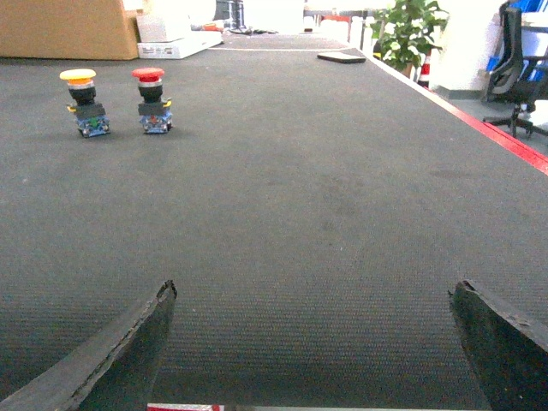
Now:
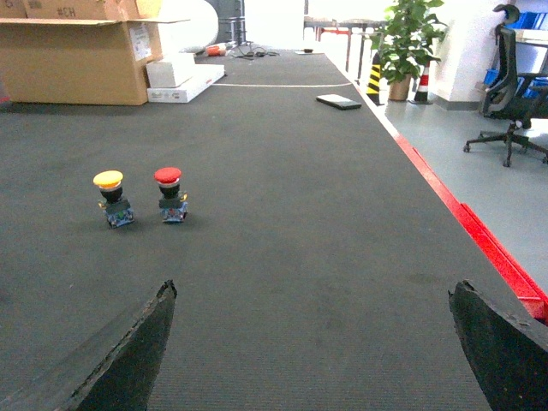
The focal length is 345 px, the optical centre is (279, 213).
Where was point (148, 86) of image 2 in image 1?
[139, 40]
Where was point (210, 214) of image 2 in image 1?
[198, 128]
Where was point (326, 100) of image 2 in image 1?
[328, 56]
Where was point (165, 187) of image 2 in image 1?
[145, 87]
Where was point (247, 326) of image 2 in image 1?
[237, 211]
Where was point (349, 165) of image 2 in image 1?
[355, 98]
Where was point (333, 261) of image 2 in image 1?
[341, 162]
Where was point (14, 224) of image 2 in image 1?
out of view
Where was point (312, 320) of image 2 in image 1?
[318, 206]
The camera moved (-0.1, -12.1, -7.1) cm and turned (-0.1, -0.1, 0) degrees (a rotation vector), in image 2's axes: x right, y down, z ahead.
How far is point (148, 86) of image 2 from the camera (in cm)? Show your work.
Same point in image 1: (139, 40)
Lens distortion: small
With the camera's turn undone = (139, 40) rotated by (0.1, 0.1, 0) degrees = (140, 39)
Shift in y = 39 − 86 = -47 px
Pixels from centre = 39 − 213 = -174 px
Depth = (focal length × move down − pixels from centre × move ahead) ÷ shift = (345 × (-12.1) − (-174) × (-7.1)) ÷ (-47) = (-4174.5 − 1235.4) ÷ (-47) = -5409.9 ÷ (-47) = 115.1 cm
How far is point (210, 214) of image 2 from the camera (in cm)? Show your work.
Same point in image 1: (198, 128)
Lens distortion: small
With the camera's turn undone = (198, 128) rotated by (0.1, 0.1, 0) degrees = (199, 127)
Shift in y = 127 − 214 = -87 px
Pixels from centre = 127 − 213 = -86 px
Depth = (focal length × move down − pixels from centre × move ahead) ÷ shift = (345 × (-12.1) − (-86) × (-7.1)) ÷ (-87) = (-4174.5 − 610.6) ÷ (-87) = -4785.1 ÷ (-87) = 55.0 cm
